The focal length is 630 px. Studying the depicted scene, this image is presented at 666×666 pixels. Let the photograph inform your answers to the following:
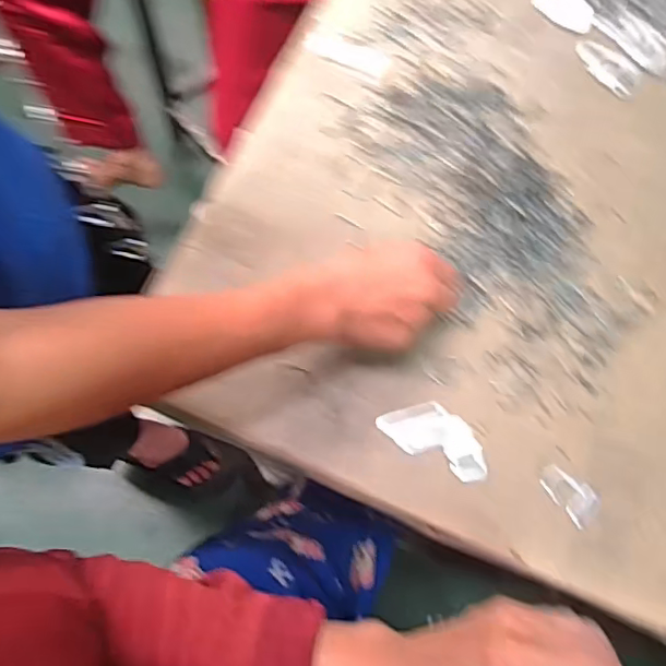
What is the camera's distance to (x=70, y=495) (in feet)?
4.353

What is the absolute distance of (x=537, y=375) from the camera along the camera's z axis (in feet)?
1.743

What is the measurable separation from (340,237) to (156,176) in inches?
31.94

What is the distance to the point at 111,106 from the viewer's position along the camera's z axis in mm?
1151

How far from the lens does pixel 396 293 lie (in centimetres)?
46.2

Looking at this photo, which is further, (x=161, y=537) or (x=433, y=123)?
(x=161, y=537)

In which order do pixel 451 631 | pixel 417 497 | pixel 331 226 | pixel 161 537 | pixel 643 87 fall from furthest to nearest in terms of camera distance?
pixel 161 537 > pixel 643 87 > pixel 331 226 > pixel 417 497 > pixel 451 631

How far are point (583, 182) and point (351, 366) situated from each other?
0.951 feet

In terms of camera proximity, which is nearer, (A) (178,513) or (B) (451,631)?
(B) (451,631)

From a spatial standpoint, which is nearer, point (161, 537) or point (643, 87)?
point (643, 87)

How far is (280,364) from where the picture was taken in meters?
0.523

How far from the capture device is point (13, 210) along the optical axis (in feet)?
1.533

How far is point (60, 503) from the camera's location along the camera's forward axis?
1324mm

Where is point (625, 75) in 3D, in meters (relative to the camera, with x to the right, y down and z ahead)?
(0.295, -0.259, 0.631)

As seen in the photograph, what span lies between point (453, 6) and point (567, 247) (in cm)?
29.6

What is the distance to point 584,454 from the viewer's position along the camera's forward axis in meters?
0.512

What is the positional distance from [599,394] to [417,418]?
0.514ft

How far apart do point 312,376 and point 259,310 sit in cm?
13.1

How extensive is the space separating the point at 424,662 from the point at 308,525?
15.10 inches

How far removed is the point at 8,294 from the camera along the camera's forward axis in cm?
44.6

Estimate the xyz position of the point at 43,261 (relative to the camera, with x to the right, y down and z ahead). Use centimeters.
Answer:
(-23.0, -5.7, 49.6)

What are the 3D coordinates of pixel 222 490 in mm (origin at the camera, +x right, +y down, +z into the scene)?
(-231, 329, 1304)

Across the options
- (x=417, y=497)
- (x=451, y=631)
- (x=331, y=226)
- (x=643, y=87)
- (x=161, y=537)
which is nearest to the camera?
(x=451, y=631)
